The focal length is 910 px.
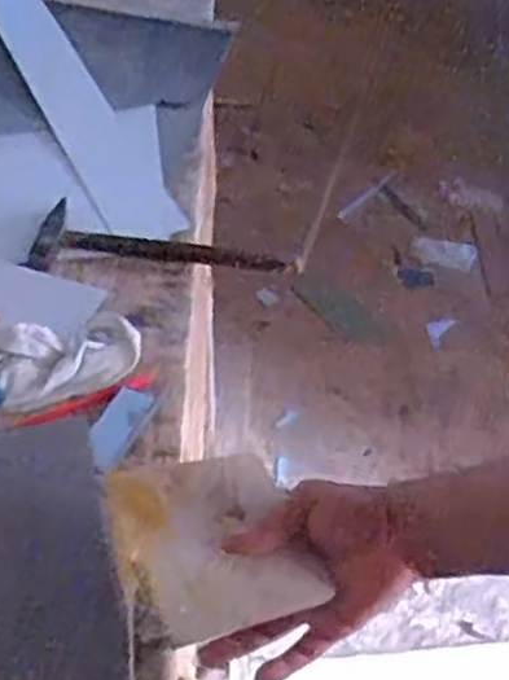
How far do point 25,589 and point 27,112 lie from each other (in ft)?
2.380

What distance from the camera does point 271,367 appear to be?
198.6 centimetres

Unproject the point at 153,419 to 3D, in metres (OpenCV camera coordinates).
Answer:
(-0.089, 0.069, 0.816)

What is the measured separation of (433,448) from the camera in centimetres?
166.7

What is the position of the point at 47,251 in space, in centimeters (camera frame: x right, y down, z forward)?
(-21.2, -9.1, 95.4)

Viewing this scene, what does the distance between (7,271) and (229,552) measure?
448 mm

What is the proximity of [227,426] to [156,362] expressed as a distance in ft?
2.762

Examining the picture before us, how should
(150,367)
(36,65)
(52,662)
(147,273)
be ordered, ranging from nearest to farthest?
(52,662) → (150,367) → (147,273) → (36,65)

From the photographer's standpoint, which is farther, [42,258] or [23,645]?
[42,258]

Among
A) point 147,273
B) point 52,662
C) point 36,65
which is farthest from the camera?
point 36,65

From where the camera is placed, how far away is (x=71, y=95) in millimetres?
1181

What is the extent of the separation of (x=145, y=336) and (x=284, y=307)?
1.061m

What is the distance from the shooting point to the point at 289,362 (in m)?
1.972

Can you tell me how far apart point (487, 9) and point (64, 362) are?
0.475m

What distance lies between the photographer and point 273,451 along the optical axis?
1732mm

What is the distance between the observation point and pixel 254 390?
195.9 cm

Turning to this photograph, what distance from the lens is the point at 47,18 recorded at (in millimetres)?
1213

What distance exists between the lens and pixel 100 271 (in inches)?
37.52

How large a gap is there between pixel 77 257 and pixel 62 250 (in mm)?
16

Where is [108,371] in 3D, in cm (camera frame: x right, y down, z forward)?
(-13.4, 2.8, 85.2)

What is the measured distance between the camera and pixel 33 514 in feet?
2.526

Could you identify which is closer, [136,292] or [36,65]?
[136,292]
